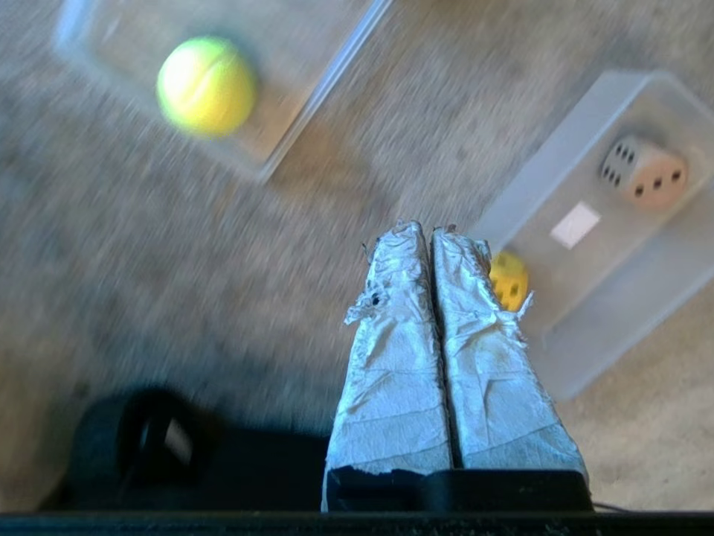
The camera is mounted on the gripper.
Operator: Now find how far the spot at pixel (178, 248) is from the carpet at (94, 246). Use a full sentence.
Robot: A straight line from the carpet at (94, 246) to the spot at pixel (178, 248) would be 80 millimeters long.
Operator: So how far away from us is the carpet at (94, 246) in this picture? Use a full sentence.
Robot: The distance between the camera and the carpet at (94, 246) comes out to 478 millimeters.
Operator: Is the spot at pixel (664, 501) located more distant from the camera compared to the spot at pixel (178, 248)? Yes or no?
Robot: yes
